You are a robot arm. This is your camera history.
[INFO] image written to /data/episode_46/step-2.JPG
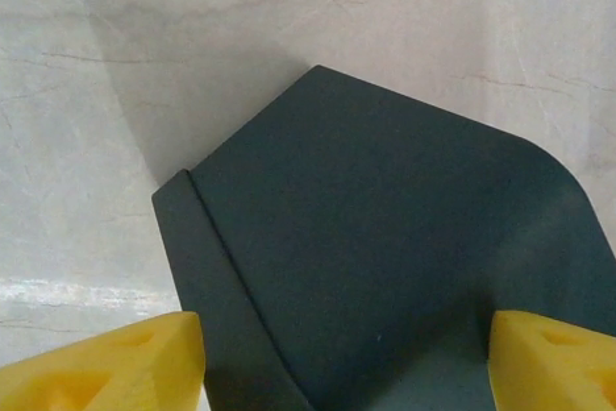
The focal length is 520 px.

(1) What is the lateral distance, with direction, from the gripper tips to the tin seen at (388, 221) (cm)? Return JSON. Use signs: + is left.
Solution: {"left_cm": -0.8}
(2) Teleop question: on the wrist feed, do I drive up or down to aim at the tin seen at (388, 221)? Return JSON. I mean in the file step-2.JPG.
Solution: {"result": "up"}
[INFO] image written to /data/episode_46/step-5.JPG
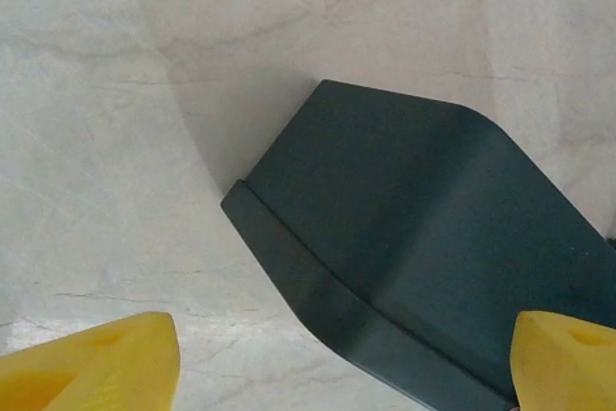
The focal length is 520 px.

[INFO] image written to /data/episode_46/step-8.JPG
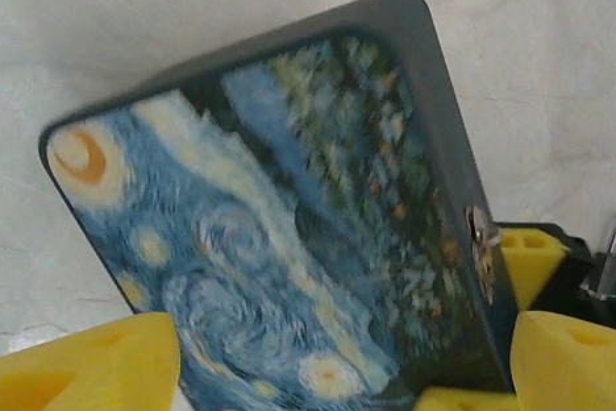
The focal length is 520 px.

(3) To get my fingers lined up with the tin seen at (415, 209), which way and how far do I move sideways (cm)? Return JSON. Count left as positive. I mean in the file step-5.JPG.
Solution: {"left_cm": -2.0}
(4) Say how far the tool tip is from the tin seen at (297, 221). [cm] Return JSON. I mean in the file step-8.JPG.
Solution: {"result_cm": 6.3}
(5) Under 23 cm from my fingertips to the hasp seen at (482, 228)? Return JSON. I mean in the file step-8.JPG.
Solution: {"result": true}
